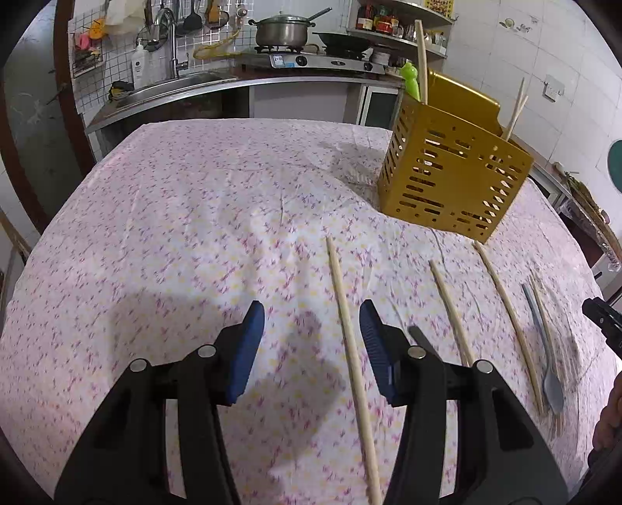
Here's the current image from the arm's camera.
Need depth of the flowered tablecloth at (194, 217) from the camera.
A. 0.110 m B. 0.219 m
B
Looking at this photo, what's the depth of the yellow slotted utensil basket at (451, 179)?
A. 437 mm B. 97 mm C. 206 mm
C
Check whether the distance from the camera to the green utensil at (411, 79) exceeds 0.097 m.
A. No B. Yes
B
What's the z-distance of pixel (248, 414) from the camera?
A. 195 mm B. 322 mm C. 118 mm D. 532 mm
C
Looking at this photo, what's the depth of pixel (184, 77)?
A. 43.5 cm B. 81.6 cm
B
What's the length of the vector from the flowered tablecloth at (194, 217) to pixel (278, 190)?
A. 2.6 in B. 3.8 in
B
